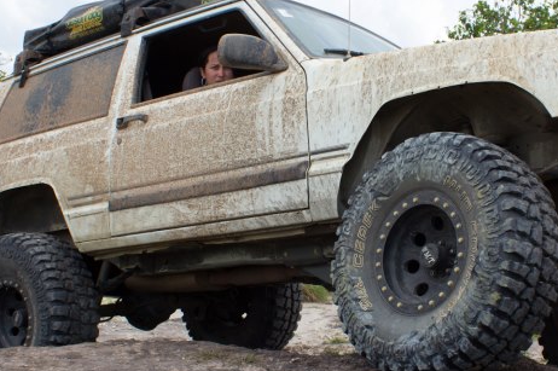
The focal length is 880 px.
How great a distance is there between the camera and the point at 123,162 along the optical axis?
5.02 m

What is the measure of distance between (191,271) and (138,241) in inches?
15.5

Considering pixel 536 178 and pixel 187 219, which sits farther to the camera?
pixel 187 219

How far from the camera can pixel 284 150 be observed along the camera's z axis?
424cm

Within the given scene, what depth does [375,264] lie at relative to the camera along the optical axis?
366 centimetres

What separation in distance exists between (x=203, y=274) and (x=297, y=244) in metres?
0.93

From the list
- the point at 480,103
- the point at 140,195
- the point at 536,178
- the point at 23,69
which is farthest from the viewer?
the point at 23,69

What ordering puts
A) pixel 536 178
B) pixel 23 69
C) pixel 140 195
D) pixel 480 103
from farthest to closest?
pixel 23 69 → pixel 140 195 → pixel 480 103 → pixel 536 178

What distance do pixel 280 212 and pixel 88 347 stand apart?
119cm

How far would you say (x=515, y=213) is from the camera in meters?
3.21

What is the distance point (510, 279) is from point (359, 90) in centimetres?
122

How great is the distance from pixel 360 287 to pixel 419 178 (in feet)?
1.71

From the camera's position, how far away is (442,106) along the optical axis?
407 centimetres

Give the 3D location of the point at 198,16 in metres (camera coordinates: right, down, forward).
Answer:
(-0.45, -0.95, 4.98)

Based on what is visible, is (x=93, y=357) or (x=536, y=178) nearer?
(x=536, y=178)

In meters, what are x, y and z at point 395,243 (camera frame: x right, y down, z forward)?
(0.49, 0.24, 3.69)

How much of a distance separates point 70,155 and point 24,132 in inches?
27.6

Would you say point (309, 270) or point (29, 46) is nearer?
point (309, 270)

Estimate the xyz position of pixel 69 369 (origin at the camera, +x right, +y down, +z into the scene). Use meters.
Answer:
(-0.92, 0.80, 4.00)

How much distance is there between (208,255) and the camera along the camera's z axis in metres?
4.95

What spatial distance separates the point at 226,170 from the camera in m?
4.48

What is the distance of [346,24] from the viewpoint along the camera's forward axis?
5.27 m

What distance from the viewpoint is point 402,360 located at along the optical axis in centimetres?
341
